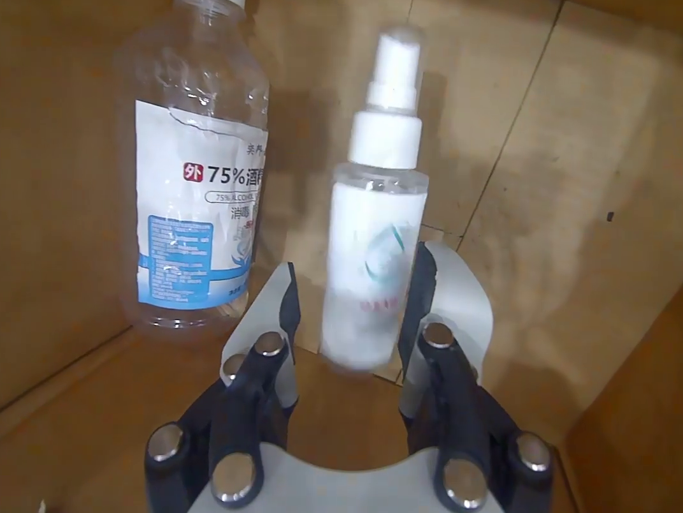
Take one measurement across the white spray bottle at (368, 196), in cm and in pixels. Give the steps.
Actual span ~ 3.2 cm
Edge pixels: (333, 192), (424, 203)
Span in pixels = sqrt((424 - 333)**2 + (203 - 192)**2) = 92 px
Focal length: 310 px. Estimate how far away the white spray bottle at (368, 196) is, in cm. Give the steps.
Distance from the camera = focal length * actual span / span in pixels = 310 * 3.2 / 92 = 10.8 cm
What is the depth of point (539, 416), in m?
0.191
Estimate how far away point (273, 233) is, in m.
0.190
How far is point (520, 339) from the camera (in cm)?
17.5
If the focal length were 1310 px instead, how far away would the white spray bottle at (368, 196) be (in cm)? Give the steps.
Distance from the camera = focal length * actual span / span in pixels = 1310 * 3.2 / 92 = 45.6 cm
